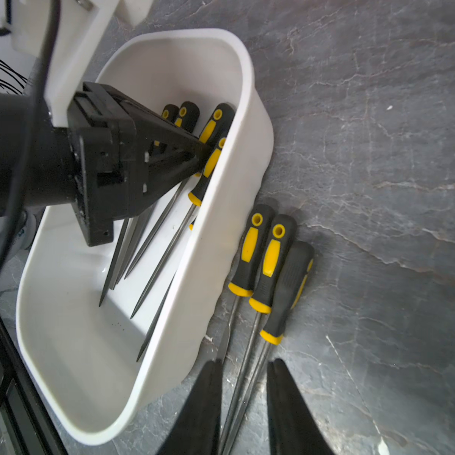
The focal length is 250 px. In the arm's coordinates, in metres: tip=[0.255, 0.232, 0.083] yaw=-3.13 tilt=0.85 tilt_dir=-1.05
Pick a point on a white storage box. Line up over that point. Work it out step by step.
White storage box: at (80, 342)
Spot straight below the gripper: (304, 341)
Gap right in the picture ~ -0.186 m
Gap up in the picture ~ -0.011 m
Picture right, in the arm's axes = (cos(yaw), sin(yaw)) = (cos(-3.13), sin(-3.13)) = (-1.000, -0.012)
Picture up, in the arm's axes = (-sin(yaw), cos(yaw)) = (0.012, -1.000)
Move = gap right * picture right + gap up * picture up = -0.186 * (-1.000, -0.012) + (-0.011) * (0.012, -1.000) = (0.186, 0.013) m
Goal = tip + move = (0.255, 0.232) + (0.186, 0.013) = (0.441, 0.245) m
Distance to move = sqrt(0.186**2 + 0.013**2) = 0.186 m
Lined up before the move (within 0.02 m)? 0.186 >= 0.02, so no
